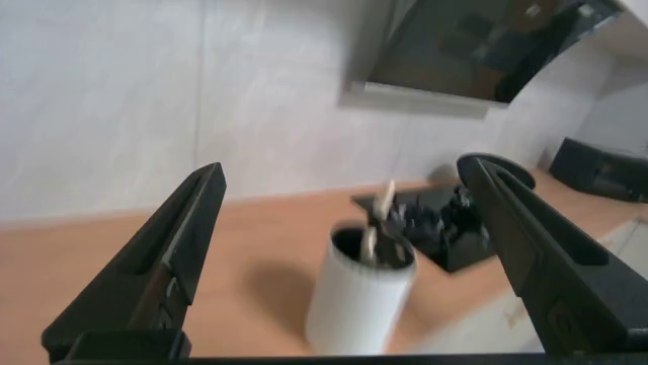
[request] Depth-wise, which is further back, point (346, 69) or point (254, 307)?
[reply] point (346, 69)
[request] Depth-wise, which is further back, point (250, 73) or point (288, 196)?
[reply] point (288, 196)
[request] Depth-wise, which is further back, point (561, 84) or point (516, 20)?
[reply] point (561, 84)
